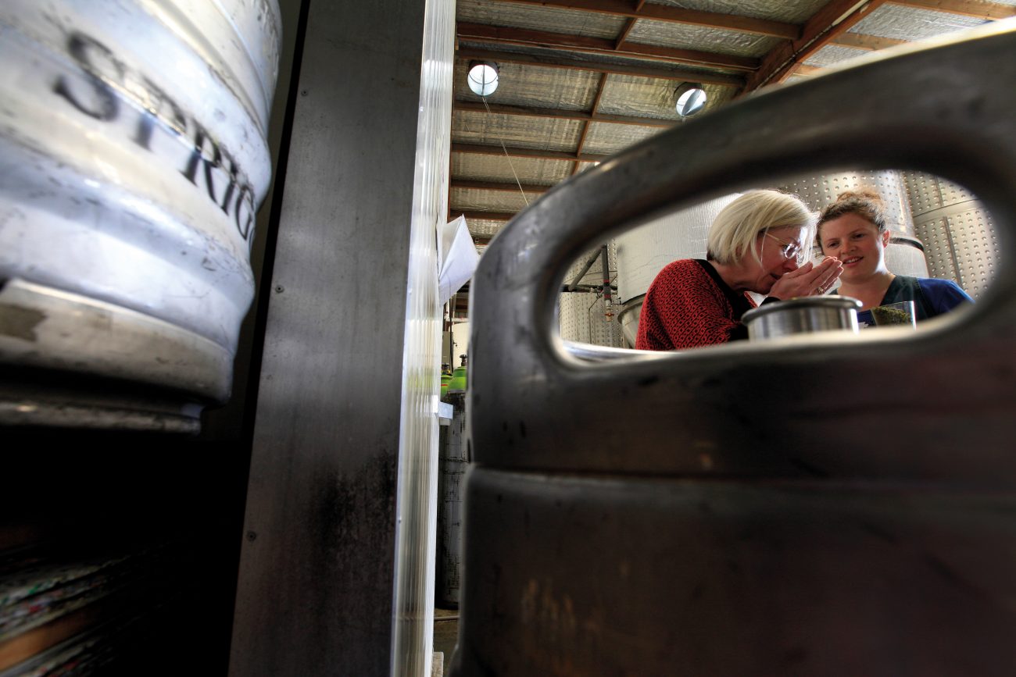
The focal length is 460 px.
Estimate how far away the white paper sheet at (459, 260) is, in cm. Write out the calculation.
Opposite edges: (462, 215), (442, 304)
Physical span ~ 31.0 cm
Apparent span = sqrt((462 - 442)**2 + (304 - 215)**2) = 91 px
Depth = focal length * physical span / apparent span = 460 * 31.0 / 91 = 156.7 cm
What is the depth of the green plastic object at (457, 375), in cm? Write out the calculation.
Opposite edges: (465, 354), (453, 392)
Physical span ~ 29.8 cm
Apparent span = sqrt((465 - 453)**2 + (392 - 354)**2) = 40 px
Depth = focal length * physical span / apparent span = 460 * 29.8 / 40 = 342.7 cm
